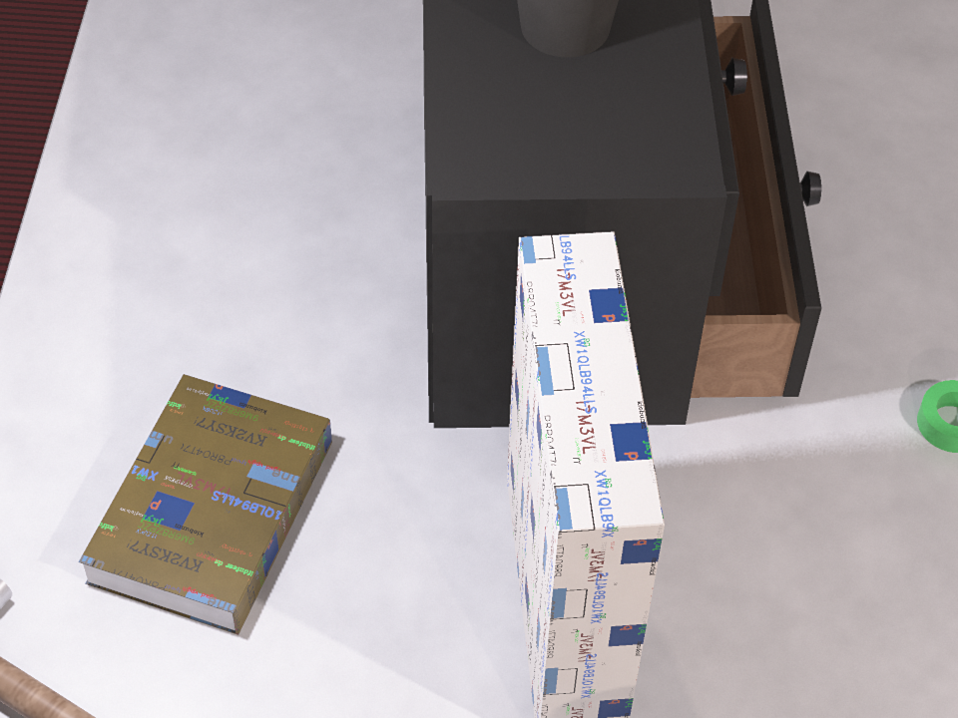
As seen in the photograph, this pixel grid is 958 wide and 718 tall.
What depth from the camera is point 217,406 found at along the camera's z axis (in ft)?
4.563

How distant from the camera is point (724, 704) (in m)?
1.288

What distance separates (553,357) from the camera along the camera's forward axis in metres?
1.115

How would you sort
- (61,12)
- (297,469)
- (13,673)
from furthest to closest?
(61,12) > (297,469) > (13,673)

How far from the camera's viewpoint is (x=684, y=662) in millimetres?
1306

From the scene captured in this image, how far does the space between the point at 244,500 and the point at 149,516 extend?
68 millimetres

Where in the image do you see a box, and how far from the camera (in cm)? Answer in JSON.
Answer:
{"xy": [580, 479], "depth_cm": 106.5}

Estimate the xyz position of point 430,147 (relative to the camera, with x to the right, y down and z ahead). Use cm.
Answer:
(-3.2, -13.9, 124.1)

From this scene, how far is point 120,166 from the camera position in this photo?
157.2 centimetres

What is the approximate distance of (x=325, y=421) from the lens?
138.4 cm

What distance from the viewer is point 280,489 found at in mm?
1349

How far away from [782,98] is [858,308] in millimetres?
177

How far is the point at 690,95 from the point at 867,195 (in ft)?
1.135

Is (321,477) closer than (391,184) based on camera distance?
Yes

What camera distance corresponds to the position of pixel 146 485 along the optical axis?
1.349 m

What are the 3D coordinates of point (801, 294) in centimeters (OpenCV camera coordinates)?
(23.0, -4.6, 135.1)

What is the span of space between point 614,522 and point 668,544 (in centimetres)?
32.3

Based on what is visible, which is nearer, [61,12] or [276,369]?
[276,369]
